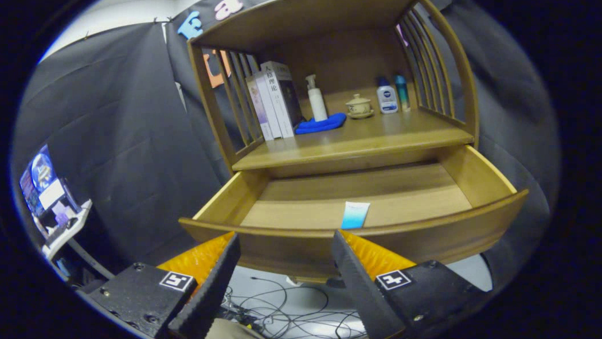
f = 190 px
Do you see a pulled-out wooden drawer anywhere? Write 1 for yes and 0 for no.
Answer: 1
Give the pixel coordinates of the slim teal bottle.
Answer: (402, 93)
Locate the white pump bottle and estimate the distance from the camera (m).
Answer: (316, 98), 0.557 m
